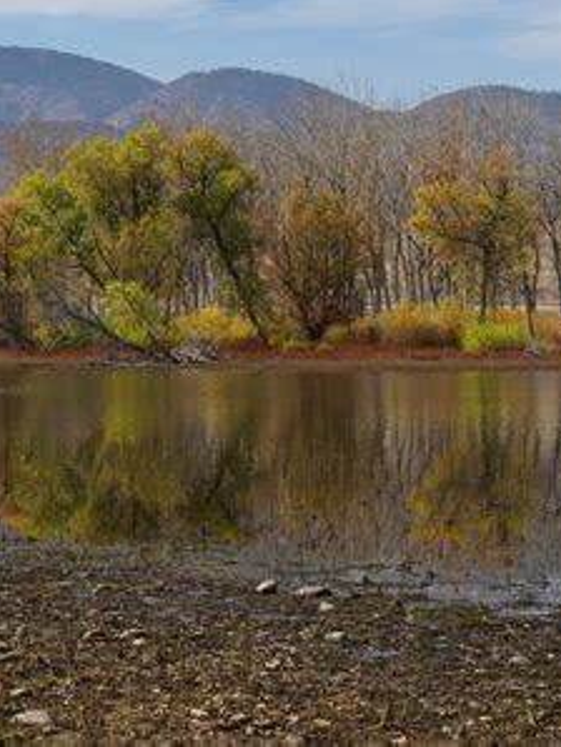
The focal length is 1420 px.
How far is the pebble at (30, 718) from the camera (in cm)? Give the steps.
Edge pixels: (12, 717), (51, 717)
Physical size ~ 35.3 cm
Size in the image = 51 - 12 = 39 px
Depth = focal length * physical size / size in the image = 1420 * 35.3 / 39 = 1285.3 cm
